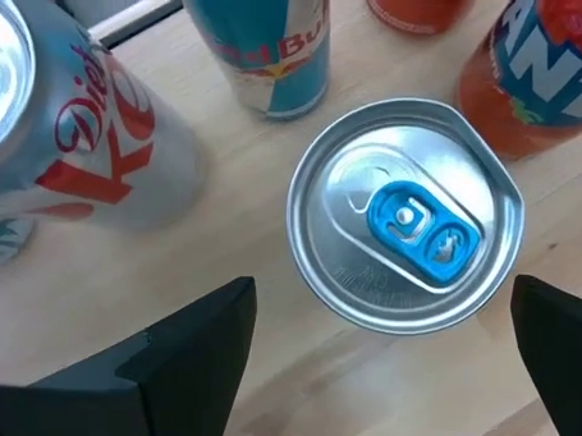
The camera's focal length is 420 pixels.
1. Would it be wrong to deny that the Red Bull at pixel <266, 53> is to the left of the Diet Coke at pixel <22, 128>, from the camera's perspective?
no
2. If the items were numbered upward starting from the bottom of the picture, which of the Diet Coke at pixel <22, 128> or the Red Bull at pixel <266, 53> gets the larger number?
the Red Bull
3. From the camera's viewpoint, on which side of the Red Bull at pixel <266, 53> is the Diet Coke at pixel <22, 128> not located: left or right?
right
